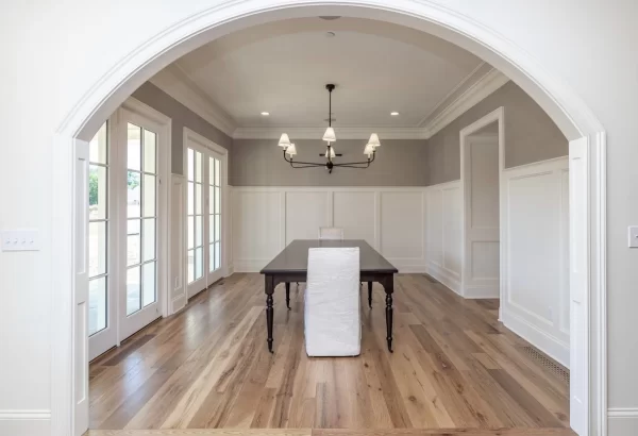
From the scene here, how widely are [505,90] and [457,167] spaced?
1475 mm

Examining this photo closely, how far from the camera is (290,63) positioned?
3631 mm

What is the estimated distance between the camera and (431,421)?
1970mm

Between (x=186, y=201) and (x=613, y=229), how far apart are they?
4072 millimetres

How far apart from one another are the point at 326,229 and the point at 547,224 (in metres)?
2.91

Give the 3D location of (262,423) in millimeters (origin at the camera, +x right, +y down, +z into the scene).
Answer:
(-311, 1124, 1962)

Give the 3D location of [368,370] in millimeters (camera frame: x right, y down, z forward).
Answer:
(357, 1102, 2594)

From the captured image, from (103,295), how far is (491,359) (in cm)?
316

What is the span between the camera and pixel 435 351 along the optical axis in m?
2.94

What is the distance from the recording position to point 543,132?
2994 millimetres

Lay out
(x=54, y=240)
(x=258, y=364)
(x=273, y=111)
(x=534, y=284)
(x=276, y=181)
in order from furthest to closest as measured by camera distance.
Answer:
(x=276, y=181) > (x=273, y=111) > (x=534, y=284) > (x=258, y=364) > (x=54, y=240)

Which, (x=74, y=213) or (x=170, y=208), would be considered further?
(x=170, y=208)

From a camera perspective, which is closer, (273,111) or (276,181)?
(273,111)

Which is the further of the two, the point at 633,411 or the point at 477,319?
the point at 477,319

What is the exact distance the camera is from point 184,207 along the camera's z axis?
4.37m

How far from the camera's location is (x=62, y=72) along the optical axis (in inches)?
72.9

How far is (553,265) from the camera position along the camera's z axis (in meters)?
2.93

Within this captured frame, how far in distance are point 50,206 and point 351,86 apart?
3.40 m

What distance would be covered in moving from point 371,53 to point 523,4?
172 centimetres

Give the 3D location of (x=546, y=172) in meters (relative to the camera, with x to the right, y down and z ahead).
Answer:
(1.89, -0.38, 2.99)

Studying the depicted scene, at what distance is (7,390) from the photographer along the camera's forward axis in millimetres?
1847

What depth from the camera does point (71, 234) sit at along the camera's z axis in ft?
5.98

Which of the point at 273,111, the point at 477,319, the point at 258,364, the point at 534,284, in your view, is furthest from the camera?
the point at 273,111
